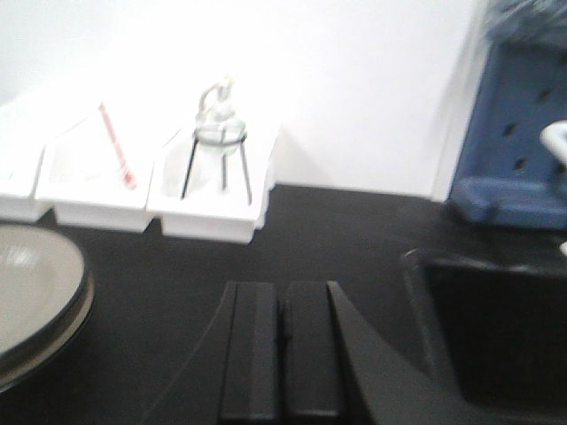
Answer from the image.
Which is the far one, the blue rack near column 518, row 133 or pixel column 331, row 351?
The blue rack near column 518, row 133.
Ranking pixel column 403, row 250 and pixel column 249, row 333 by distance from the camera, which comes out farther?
That would be pixel column 403, row 250.
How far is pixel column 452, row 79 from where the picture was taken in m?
0.713 m from the camera.
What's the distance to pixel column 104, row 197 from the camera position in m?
Roughly 0.604 m from the viewpoint.
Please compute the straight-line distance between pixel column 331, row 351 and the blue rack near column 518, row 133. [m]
Best guess: 0.737 m.
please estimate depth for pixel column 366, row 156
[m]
Its depth is about 0.787 m.
